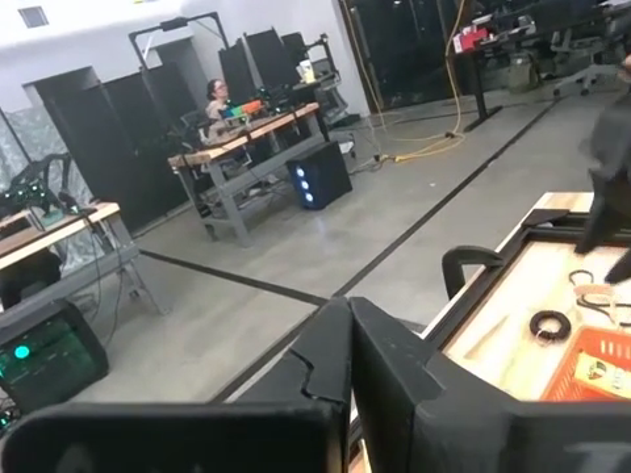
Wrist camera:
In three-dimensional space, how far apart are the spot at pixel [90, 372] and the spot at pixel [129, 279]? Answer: Close to 3.7 feet.
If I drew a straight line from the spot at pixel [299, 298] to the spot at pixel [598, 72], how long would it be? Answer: About 12.2 feet, straight-line.
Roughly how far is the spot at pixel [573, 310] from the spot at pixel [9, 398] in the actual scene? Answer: Estimated: 9.4 feet.
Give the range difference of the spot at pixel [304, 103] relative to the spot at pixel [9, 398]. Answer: 5.4 feet.
